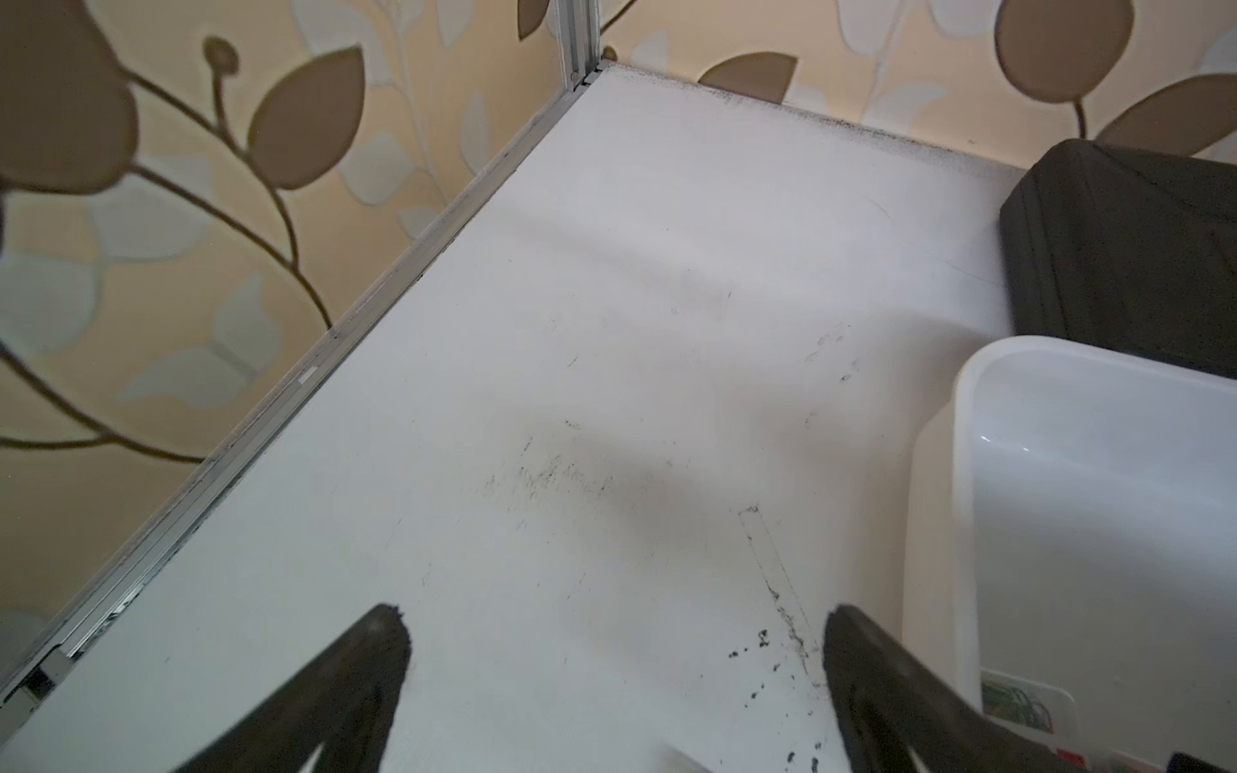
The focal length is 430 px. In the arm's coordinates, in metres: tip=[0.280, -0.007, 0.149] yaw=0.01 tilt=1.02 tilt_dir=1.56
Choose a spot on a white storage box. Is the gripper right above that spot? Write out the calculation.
White storage box: at (1071, 524)
Where the gripper would land: (609, 652)
Error right in the image ≈ 0.252 m
Error up in the image ≈ 0.053 m
Image right, in the arm's axes = (cos(yaw), sin(yaw)) = (cos(0.01), sin(0.01)) = (1.000, 0.010)
Image up, in the arm's axes = (-sin(yaw), cos(yaw)) = (-0.010, 1.000)
Move = error right × image right + error up × image up = 0.252 × (1.000, 0.010) + 0.053 × (-0.010, 1.000) = (0.251, 0.056) m
New position = tip + move = (0.280, -0.007) + (0.251, 0.056) = (0.531, 0.049) m
Length of the move = √(0.251² + 0.056²) = 0.257 m
Lined up (within 0.02 m)? 0.257 ≥ 0.02, so no
